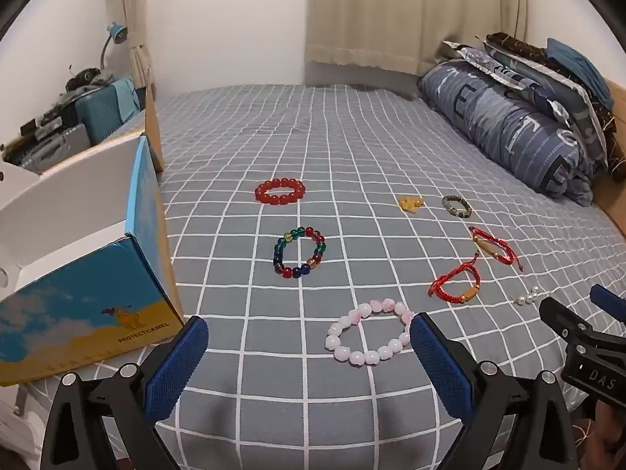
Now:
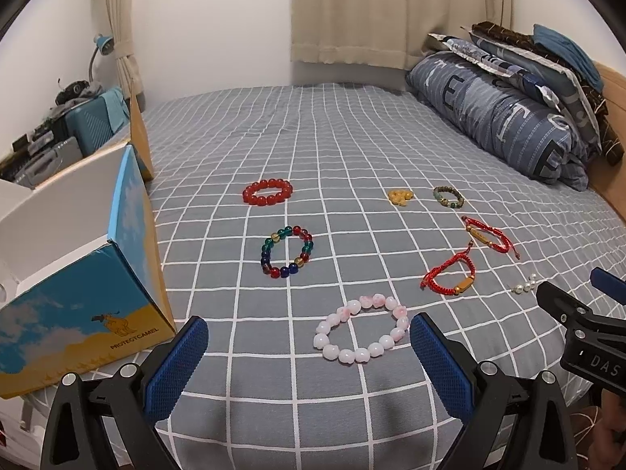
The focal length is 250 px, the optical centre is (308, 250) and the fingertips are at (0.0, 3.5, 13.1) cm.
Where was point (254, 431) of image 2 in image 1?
[263, 429]
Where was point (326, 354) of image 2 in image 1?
[337, 355]
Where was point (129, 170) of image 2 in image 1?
[144, 161]
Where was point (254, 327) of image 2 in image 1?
[266, 326]
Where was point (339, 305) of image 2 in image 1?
[350, 308]
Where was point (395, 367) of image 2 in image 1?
[402, 371]
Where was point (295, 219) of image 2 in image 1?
[307, 220]
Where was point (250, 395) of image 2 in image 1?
[260, 393]
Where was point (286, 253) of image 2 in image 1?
[298, 253]
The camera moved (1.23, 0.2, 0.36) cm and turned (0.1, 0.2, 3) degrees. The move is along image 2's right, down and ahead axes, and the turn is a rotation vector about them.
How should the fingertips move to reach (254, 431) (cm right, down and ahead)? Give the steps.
In image 1: (263, 429)
Lens distortion: too large to triangulate
Depth by eye ~ 13.7 cm
Right of the camera ~ -3.8 cm
Down from the camera ~ 12.6 cm
Offset = (right, down, depth) - fingertips = (-3.8, 12.6, 13.7) - (0.0, 3.5, 13.1) = (-3.8, 9.1, 0.6) cm
Would closing now pinch that exact spot? no
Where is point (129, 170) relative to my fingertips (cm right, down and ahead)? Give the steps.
In image 1: (144, 161)
Lens distortion: too large to triangulate
Depth by eye ~ 21.6 cm
Right of the camera ~ -20.1 cm
Down from the camera ~ -9.0 cm
Offset = (right, down, depth) - fingertips = (-20.1, -9.0, 21.6) - (0.0, 3.5, 13.1) = (-20.1, -12.5, 8.5) cm
Would closing now pinch that exact spot? no
